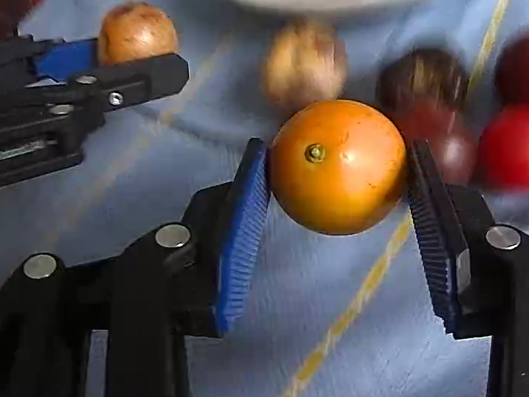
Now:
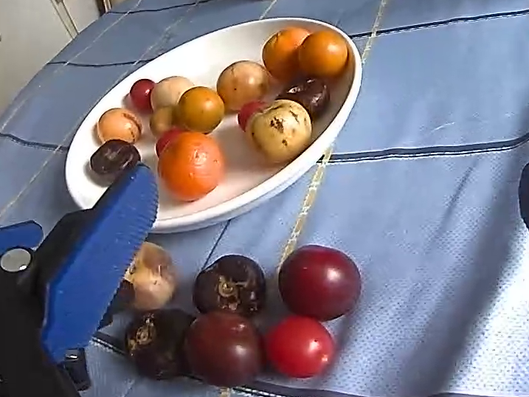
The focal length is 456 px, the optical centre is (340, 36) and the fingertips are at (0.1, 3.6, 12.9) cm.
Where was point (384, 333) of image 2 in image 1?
out of view
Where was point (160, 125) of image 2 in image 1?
out of view
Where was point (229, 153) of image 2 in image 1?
out of view
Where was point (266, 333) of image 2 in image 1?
[478, 134]
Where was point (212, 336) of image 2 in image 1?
[418, 129]
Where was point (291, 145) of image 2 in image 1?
out of view
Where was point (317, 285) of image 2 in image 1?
out of view
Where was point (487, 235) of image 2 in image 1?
out of view
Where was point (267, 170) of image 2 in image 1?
out of view
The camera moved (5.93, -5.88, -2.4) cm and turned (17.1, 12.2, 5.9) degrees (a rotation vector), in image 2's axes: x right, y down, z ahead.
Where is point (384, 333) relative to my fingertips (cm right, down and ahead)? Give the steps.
Match in image 1: out of view, so can't triangulate
Depth ≈ 18.1 cm
Right of the camera ≈ 2.1 cm
Down from the camera ≈ 14.0 cm
Offset = (right, down, depth) - fingertips = (2.1, 14.0, 18.1) - (0.1, 3.6, 12.9) = (2.0, 10.4, 5.2) cm
If I closed now, would that point be between the fingertips? no
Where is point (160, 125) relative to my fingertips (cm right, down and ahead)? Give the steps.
Match in image 1: out of view, so can't triangulate
Depth ≈ 34.2 cm
Right of the camera ≈ -14.5 cm
Down from the camera ≈ 7.2 cm
Offset = (right, down, depth) - fingertips = (-14.5, 7.2, 34.2) - (0.1, 3.6, 12.9) = (-14.6, 3.6, 21.3) cm
If I closed now, would that point be between the fingertips? no
